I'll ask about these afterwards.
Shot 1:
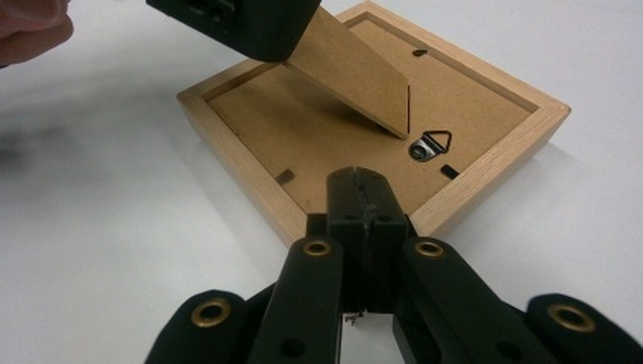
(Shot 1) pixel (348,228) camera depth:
7.2cm
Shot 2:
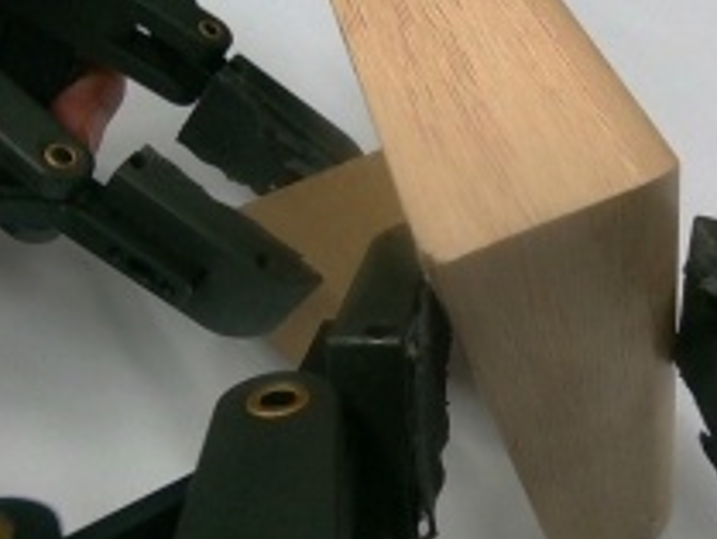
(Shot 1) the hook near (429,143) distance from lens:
12.9cm
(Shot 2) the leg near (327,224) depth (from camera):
15.9cm
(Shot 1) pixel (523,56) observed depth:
19.9cm
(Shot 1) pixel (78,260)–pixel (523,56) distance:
25.9cm
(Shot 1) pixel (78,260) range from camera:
13.9cm
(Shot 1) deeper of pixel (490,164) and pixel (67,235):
Pixel (67,235)
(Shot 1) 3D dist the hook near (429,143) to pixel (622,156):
10.1cm
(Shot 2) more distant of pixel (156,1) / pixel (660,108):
Pixel (660,108)
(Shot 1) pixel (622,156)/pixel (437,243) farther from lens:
Pixel (622,156)
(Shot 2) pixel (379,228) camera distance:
15.5cm
